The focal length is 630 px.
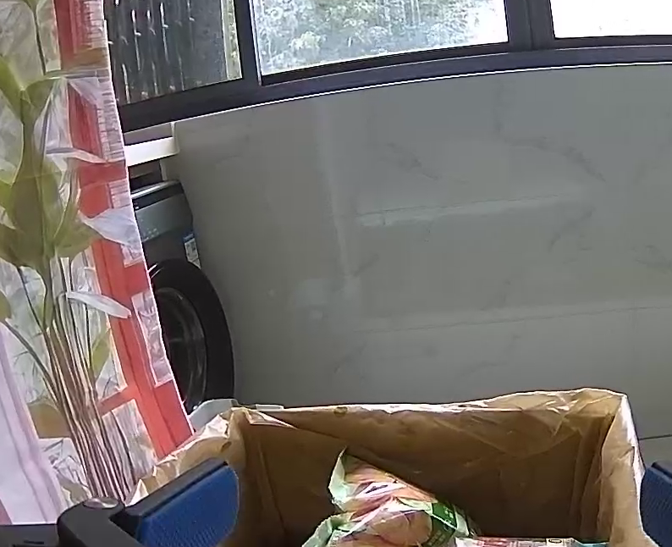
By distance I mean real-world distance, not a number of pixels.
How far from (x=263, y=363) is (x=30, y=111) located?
109.7cm

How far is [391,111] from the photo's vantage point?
1.443 m

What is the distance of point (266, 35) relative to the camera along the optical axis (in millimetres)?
1605

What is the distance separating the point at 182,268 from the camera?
1424 millimetres

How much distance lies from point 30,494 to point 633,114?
1.383 m

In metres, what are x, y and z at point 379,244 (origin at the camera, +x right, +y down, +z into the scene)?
(0.105, -0.071, 1.535)

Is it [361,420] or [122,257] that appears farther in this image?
[122,257]

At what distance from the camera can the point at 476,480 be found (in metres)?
0.427

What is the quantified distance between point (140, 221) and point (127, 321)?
0.521 m

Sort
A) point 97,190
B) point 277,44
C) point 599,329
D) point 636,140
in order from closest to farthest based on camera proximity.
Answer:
1. point 97,190
2. point 636,140
3. point 599,329
4. point 277,44

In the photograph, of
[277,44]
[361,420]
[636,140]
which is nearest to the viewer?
[361,420]

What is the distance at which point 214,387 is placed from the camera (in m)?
1.516

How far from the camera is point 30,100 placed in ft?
2.348

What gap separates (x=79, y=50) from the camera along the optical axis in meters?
0.794

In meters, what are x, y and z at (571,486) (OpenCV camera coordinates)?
(0.162, 0.149, 0.401)

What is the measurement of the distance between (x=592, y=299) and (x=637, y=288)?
0.383 ft

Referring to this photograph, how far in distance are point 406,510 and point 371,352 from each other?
49.50 inches

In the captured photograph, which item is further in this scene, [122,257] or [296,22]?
[296,22]

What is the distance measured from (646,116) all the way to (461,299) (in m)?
0.630

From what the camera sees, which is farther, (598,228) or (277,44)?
(277,44)

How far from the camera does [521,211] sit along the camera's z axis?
143.2 cm

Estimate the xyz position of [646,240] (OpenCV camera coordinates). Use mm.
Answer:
(733, -86, 1377)

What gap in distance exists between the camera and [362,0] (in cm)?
152.8
